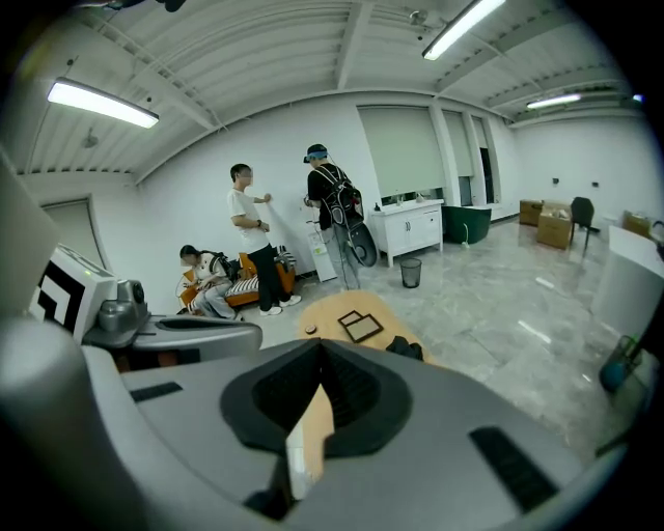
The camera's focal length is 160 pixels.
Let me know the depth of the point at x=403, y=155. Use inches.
That's 82.7 inches.
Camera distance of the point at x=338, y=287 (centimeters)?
The depth is 194.6 centimeters.
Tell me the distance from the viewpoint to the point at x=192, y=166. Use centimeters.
Close to 167.8 centimeters.
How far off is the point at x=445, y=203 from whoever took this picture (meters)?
Estimated at 2.510 meters.
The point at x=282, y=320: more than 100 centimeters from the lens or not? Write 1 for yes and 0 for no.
1
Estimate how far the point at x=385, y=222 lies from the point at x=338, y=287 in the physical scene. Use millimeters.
Approximately 1001 millimeters.
